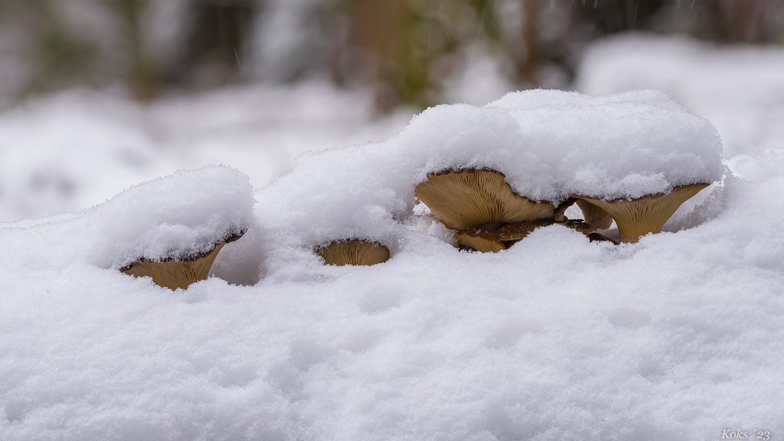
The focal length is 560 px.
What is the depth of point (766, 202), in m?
0.235
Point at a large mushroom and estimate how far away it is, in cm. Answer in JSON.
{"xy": [478, 204], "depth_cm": 23.9}
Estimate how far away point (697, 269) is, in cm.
20.9
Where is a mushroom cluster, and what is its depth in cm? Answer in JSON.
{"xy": [522, 215], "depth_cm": 24.6}
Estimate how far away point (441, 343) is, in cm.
19.5
